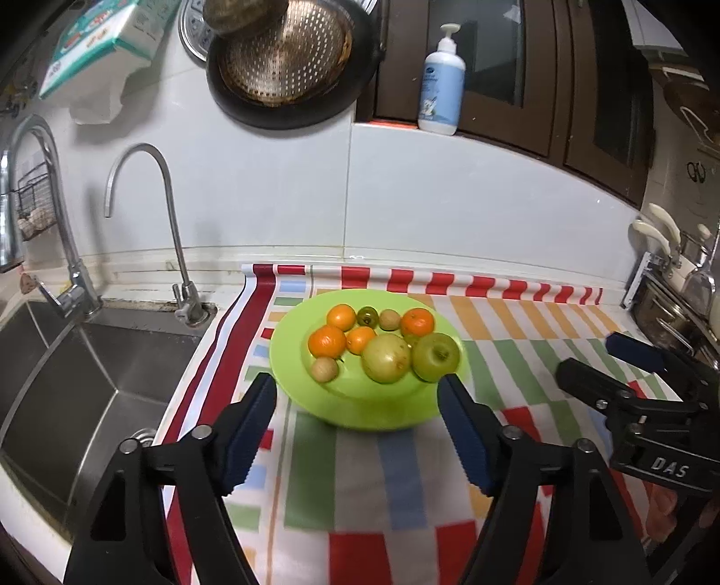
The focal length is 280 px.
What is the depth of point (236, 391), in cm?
24.9
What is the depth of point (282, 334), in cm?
31.0
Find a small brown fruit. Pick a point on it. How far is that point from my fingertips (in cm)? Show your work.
Where the fingertips would meet: at (356, 378), depth ≈ 13.1 cm
Small brown fruit: at (324, 369), depth ≈ 26.3 cm
Ahead = object depth − fingertip depth = 26.3 − 13.1 = 13.2 cm
Right of the fingertips ≈ -3.1 cm
Down from the fingertips ≈ 2.7 cm
Distance = √(ahead² + right² + down²) = √(13.2² + (-3.1)² + 2.7²) = 13.8 cm
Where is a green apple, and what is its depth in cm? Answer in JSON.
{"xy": [435, 356], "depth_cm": 25.2}
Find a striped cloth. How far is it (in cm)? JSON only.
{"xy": [405, 472], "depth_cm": 19.9}
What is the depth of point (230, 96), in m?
0.247
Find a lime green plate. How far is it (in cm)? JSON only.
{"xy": [288, 360], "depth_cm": 28.0}
